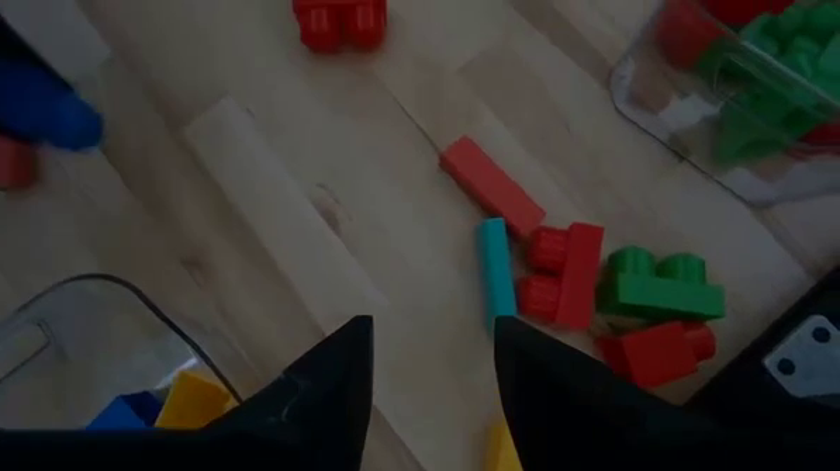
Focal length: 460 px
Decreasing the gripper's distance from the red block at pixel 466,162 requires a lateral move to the right.
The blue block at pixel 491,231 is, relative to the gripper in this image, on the right.
